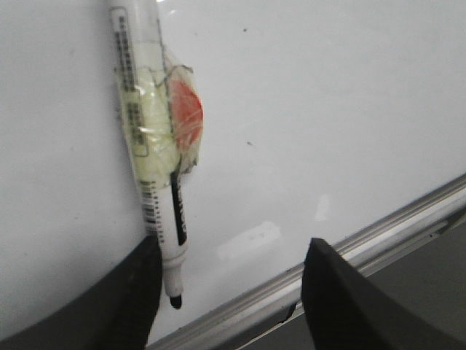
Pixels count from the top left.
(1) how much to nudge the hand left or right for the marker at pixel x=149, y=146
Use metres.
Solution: Maybe 0.026 m left.
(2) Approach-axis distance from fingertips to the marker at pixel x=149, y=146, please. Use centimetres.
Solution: About 0.9 cm, forward only.
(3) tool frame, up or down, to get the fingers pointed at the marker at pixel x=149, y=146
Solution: Go up.
